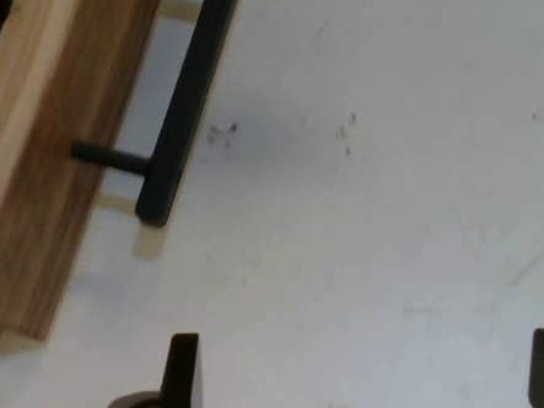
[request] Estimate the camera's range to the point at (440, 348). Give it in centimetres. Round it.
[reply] About 40 cm from the camera.
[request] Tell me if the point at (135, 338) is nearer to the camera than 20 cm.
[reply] nope
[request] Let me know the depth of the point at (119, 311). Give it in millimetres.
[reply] 412 mm, roughly.
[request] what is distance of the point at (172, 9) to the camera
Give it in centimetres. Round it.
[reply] Roughly 47 cm from the viewpoint.
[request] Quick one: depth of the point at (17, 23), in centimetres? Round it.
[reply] Estimated at 33 cm.
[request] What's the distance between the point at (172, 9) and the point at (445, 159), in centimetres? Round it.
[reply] Around 19 cm, point to point.
